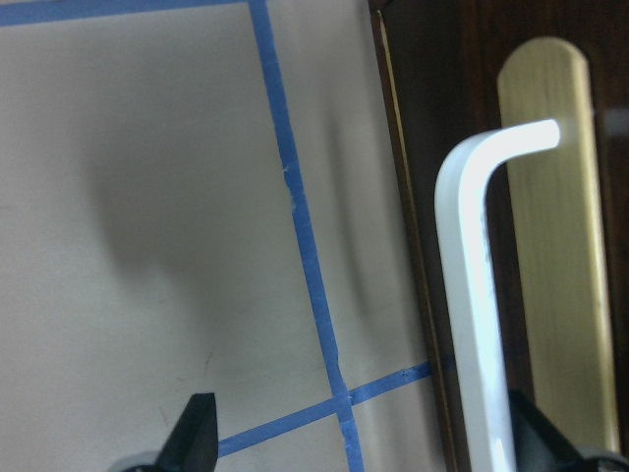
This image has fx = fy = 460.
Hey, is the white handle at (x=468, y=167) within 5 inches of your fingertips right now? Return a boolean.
True

